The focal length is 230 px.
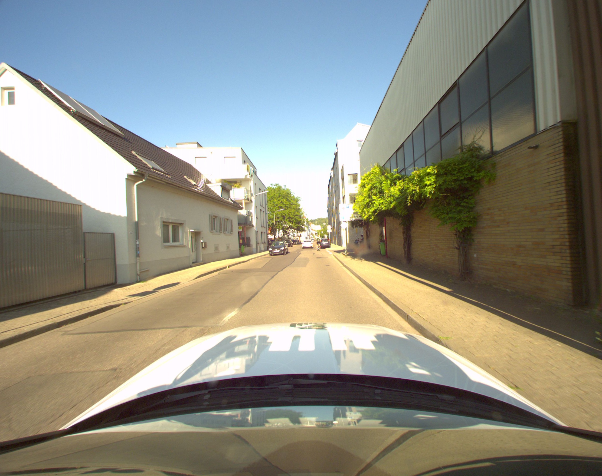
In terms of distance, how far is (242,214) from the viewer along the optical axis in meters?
27.2

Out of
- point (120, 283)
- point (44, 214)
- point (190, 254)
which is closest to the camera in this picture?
point (44, 214)

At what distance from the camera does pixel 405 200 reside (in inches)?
298

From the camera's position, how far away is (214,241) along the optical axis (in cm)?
1686

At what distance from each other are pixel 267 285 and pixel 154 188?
25.0 ft

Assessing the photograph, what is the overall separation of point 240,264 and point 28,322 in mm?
11134

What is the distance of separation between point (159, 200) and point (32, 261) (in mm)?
5502

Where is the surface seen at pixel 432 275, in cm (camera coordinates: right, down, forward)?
(410, 124, 724)

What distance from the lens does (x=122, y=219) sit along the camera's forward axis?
9257mm

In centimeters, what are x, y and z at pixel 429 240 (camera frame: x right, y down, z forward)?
(460, 14, 835)

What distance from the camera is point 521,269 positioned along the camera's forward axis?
455 centimetres

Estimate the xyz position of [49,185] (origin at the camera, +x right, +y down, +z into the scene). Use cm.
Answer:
(-1033, -205, 911)

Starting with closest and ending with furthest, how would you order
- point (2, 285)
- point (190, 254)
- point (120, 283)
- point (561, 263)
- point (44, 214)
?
point (561, 263), point (2, 285), point (44, 214), point (120, 283), point (190, 254)

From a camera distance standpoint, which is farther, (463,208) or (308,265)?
(308,265)

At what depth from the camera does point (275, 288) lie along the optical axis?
7572 millimetres

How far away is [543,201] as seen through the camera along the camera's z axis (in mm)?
4028

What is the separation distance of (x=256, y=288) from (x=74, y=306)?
5339 mm

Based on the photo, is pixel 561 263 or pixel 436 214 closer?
pixel 561 263

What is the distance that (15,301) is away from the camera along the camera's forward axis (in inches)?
235

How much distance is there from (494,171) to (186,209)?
14.2 meters

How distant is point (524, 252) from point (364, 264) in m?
7.08

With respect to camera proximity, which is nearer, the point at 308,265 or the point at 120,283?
the point at 120,283

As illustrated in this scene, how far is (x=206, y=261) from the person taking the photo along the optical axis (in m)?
15.5
